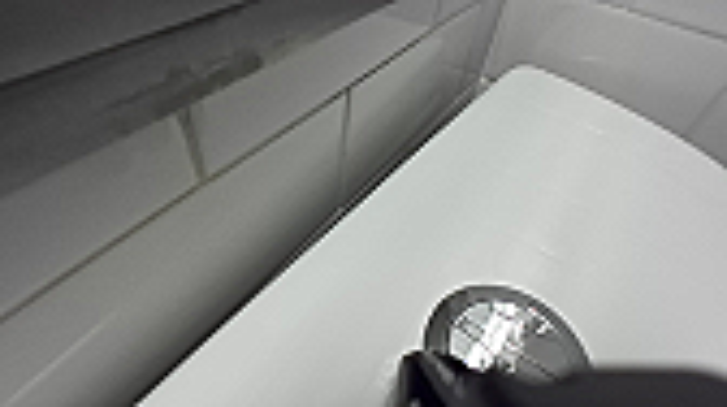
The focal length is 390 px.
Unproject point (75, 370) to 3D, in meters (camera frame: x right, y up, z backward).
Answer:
(-0.087, -0.048, -0.118)

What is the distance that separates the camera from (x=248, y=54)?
11.5 centimetres

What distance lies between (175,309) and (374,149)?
0.143m

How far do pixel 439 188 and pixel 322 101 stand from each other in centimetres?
8.4

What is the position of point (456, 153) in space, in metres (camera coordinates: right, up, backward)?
(0.060, 0.036, -0.234)

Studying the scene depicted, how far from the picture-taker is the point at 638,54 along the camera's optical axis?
0.284 meters

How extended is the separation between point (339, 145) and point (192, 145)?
9.2 centimetres

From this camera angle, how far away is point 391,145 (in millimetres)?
258

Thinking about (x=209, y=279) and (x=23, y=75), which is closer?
(x=23, y=75)

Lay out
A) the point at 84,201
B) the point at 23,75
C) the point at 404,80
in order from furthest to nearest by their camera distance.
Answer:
the point at 404,80 → the point at 84,201 → the point at 23,75

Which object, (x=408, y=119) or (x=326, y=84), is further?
(x=408, y=119)

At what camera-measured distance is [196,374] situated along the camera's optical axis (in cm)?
14.0

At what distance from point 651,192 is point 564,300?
0.349 ft

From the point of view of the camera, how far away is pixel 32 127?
7.7 centimetres

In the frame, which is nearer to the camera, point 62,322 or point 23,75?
point 23,75

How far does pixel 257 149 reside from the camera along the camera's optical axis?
0.142 meters

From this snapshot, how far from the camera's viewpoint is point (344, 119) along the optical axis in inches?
7.36

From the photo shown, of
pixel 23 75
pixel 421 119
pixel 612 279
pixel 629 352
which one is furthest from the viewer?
pixel 421 119

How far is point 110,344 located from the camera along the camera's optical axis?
4.95 inches

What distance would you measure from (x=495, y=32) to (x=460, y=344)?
0.293 m

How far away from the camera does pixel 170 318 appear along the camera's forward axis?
5.72 inches

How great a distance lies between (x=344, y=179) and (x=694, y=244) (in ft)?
0.604

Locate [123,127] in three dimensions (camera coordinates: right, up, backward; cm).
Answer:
(-5.7, 2.1, -9.4)
